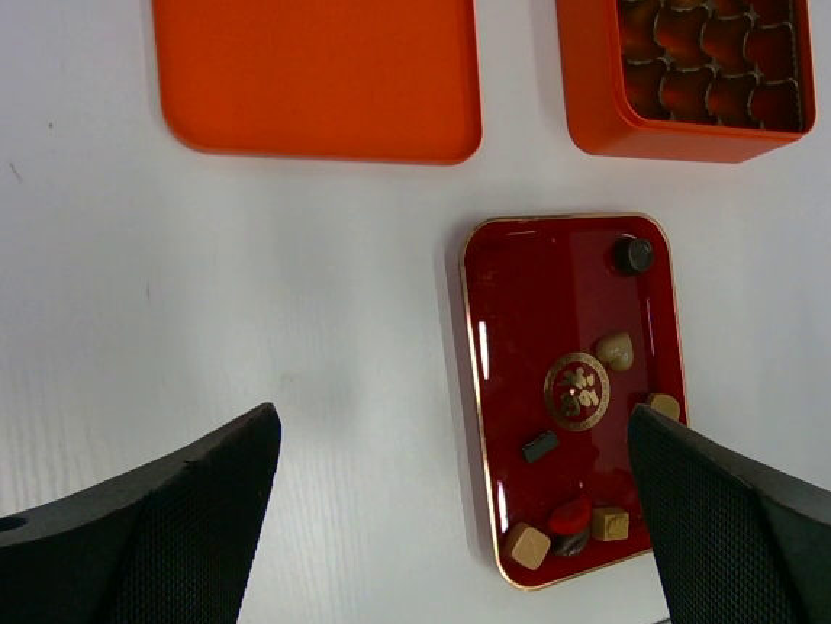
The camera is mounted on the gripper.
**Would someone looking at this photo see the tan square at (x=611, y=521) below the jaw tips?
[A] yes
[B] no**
A

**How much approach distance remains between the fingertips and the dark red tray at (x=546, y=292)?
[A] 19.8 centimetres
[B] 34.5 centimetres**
A

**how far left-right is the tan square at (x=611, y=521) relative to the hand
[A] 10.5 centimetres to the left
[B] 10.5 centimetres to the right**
B

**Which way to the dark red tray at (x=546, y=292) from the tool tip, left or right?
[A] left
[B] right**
B

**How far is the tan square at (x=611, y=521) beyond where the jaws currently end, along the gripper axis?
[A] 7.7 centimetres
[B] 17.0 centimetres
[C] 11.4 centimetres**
A

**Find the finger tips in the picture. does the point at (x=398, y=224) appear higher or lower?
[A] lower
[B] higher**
B

